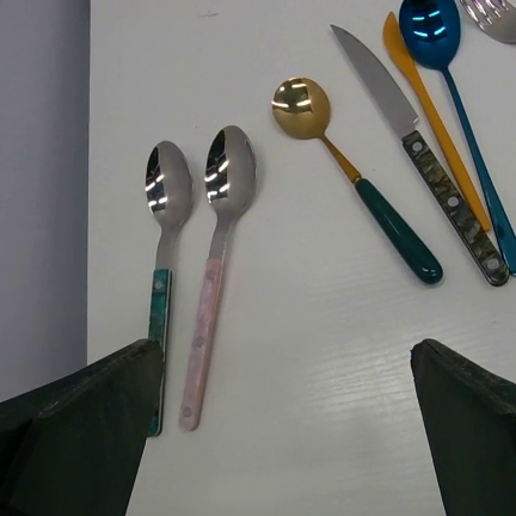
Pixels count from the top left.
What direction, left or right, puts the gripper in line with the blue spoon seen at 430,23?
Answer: right
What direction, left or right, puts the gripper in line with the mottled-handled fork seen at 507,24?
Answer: right
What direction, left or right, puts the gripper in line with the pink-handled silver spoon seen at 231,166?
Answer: left
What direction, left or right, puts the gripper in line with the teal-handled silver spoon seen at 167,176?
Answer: left
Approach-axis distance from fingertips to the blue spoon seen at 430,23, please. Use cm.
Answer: 25.4
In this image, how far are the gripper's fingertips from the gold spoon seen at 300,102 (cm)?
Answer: 23.3
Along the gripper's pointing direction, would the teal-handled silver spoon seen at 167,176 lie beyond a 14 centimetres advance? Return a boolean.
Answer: true
